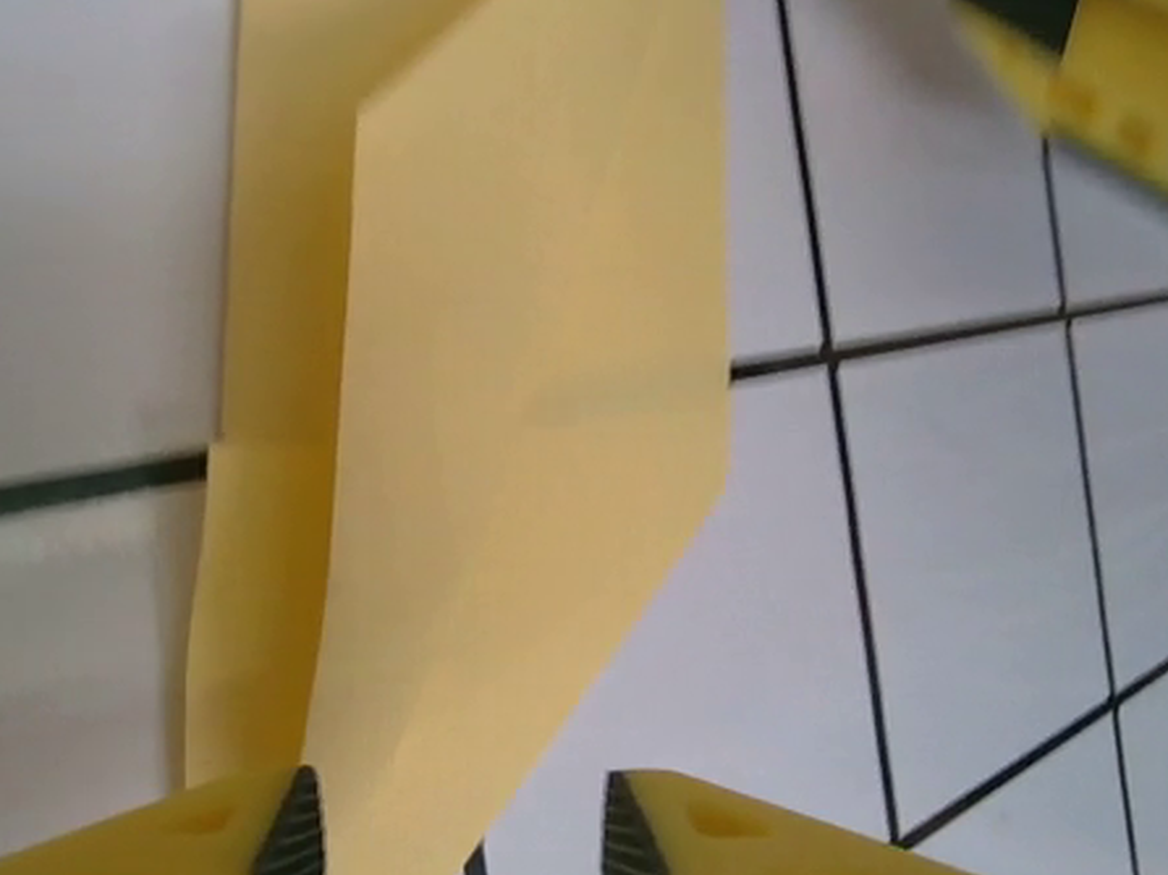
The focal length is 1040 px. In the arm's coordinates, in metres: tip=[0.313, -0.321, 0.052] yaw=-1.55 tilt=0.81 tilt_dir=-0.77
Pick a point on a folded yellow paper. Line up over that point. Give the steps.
Folded yellow paper: at (504, 407)
Spot straight below the gripper: (247, 733)
Error right in the picture ~ 0.041 m
Error up in the picture ~ 0.043 m
Picture right, in the arm's axes = (cos(yaw), sin(yaw)) = (cos(-1.55), sin(-1.55)) = (0.021, -1.000)
Picture up, in the arm's axes = (-sin(yaw), cos(yaw)) = (1.000, 0.021)
Move = error right * picture right + error up * picture up = 0.041 * (0.021, -1.000) + 0.043 * (1.000, 0.021) = (0.044, -0.040) m
Goal = tip + move = (0.313, -0.321) + (0.044, -0.040) = (0.357, -0.361) m
Length of the move = sqrt(0.044**2 + (-0.040)**2) = 0.059 m
Lined up already (within 0.02 m)? 0.059 >= 0.02, so no
